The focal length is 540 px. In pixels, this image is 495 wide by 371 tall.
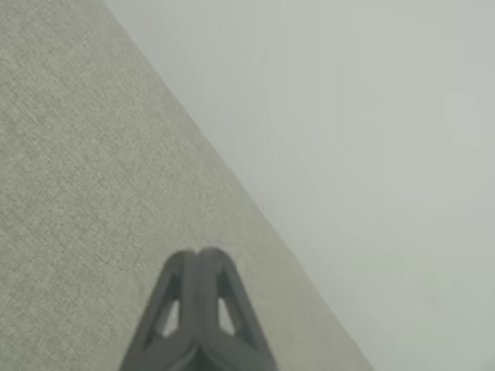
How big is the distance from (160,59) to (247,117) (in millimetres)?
127

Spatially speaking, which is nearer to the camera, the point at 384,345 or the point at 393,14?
the point at 393,14

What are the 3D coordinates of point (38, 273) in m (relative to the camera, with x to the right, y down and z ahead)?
(-0.086, 0.036, 0.215)

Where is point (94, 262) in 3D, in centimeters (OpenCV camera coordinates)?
(-7.1, 3.6, 24.5)

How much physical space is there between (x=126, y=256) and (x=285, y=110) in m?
0.434

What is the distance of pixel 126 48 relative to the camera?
38.0cm

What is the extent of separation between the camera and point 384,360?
2.861 ft

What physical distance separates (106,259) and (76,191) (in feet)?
0.121

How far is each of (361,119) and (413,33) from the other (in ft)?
0.367

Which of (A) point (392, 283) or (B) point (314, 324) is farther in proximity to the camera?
(A) point (392, 283)

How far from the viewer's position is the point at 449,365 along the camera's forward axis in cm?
86.5

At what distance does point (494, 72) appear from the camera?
0.625 metres

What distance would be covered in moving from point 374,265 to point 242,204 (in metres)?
0.410

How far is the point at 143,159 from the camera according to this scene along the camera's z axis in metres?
0.327

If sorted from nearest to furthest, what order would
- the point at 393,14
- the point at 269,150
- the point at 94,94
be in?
the point at 94,94
the point at 393,14
the point at 269,150

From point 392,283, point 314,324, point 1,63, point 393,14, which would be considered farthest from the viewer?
point 392,283

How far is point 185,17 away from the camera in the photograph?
24.42 inches

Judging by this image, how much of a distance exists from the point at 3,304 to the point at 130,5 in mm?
494

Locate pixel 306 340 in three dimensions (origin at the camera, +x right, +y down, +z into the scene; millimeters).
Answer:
(47, 120, 406)

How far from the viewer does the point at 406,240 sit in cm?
75.1

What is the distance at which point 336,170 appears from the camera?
0.705 metres

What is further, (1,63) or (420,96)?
(420,96)

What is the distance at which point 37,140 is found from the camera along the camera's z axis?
9.87 inches
